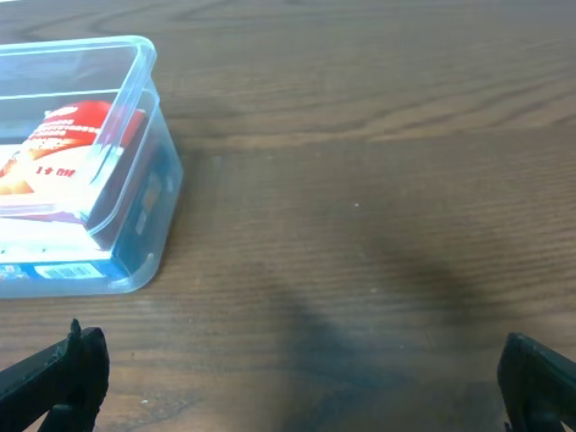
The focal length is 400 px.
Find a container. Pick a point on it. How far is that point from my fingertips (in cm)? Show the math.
Where the fingertips would meet: pixel (301, 363), depth ≈ 9.5 cm
Container: pixel (64, 238), depth ≈ 21.3 cm
Ahead = object depth - fingertip depth = 21.3 - 9.5 = 11.8 cm
Right of the fingertips ≈ -12.9 cm
Down from the fingertips ≈ -2.4 cm
Total distance = √(ahead² + right² + down²) = √(11.8² + (-12.9)² + (-2.4)²) = 17.6 cm
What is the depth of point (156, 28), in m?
0.45
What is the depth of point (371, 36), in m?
0.40
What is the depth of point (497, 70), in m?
0.35
